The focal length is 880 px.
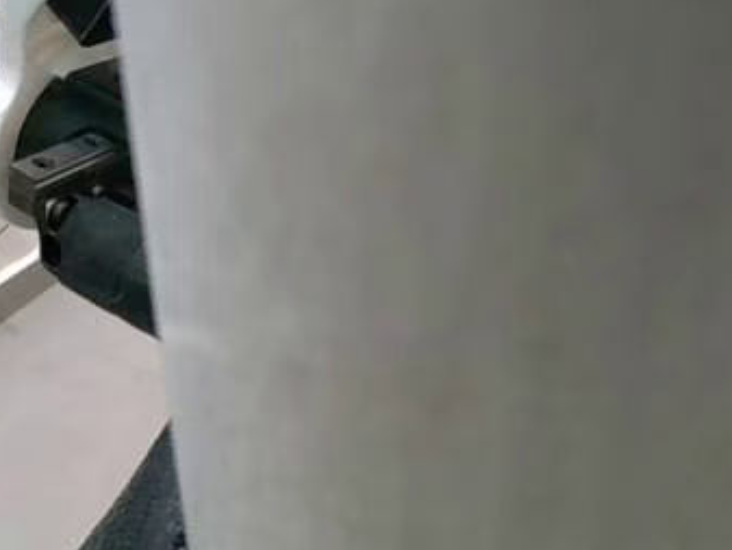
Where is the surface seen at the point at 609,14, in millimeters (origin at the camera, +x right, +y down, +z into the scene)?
(11, -12, 41)

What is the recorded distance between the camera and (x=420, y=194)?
0.05 m

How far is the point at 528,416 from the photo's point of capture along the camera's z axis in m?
0.05

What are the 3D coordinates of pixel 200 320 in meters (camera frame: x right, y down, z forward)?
(-0.010, 0.003, 0.055)

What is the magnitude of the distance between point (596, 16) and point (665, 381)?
0.064ft

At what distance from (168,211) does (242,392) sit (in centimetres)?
1.2

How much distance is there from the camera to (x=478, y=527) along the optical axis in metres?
0.05

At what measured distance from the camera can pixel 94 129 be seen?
0.705 ft

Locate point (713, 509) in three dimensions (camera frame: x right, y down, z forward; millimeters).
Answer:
(20, 13, 50)

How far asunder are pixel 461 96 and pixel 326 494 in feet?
0.08

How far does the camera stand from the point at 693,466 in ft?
0.16

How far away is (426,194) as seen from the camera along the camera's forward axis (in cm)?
4.6

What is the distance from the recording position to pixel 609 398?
0.05 m

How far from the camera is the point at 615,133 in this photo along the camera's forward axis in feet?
0.14

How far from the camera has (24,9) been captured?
201 mm

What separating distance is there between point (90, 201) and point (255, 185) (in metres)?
0.17
